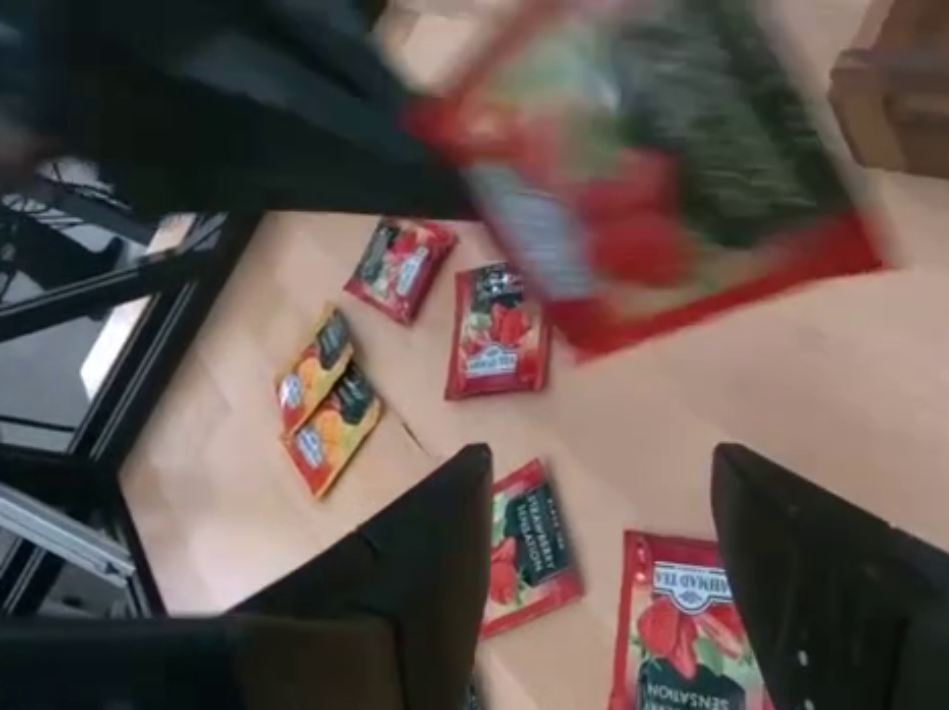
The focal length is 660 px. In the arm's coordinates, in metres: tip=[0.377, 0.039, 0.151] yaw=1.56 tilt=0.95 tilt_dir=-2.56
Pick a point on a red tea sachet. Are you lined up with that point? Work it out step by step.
Red tea sachet: at (689, 682)
Going straight down, the gripper lands at: (869, 555)
Gap right in the image: about -0.069 m
Gap up in the image: about -0.042 m
Image right, in the arm's axes = (cos(yaw), sin(yaw)) = (cos(1.56), sin(1.56)) = (0.011, 1.000)
Image up, in the arm's axes = (-sin(yaw), cos(yaw)) = (-1.000, 0.011)
Move = gap right * image right + gap up * image up = -0.069 * (0.011, 1.000) + (-0.042) * (-1.000, 0.011) = (0.041, -0.069) m
Target = tip + move = (0.377, 0.039) + (0.041, -0.069) = (0.418, -0.030) m
Length of the move = sqrt(0.041^2 + (-0.069)^2) = 0.080 m
Lined up (within 0.02 m)? 0.080 >= 0.02, so no
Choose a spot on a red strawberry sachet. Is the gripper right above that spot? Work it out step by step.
Red strawberry sachet: at (622, 125)
Going straight down, the gripper lands at: (869, 555)
Gap right in the image: about 0.011 m, after correcting for the viewing angle (in raw pixels, the point is left of the landing spot)
Gap up in the image: about 0.058 m
Image right, in the arm's axes = (cos(yaw), sin(yaw)) = (cos(1.56), sin(1.56)) = (0.011, 1.000)
Image up, in the arm's axes = (-sin(yaw), cos(yaw)) = (-1.000, 0.011)
Move = gap right * image right + gap up * image up = 0.011 * (0.011, 1.000) + 0.058 * (-1.000, 0.011) = (-0.058, 0.012) m
Target = tip + move = (0.377, 0.039) + (-0.058, 0.012) = (0.319, 0.051) m
Length of the move = sqrt((-0.058)^2 + 0.012^2) = 0.059 m
Lined up (within 0.02 m)? 0.059 >= 0.02, so no
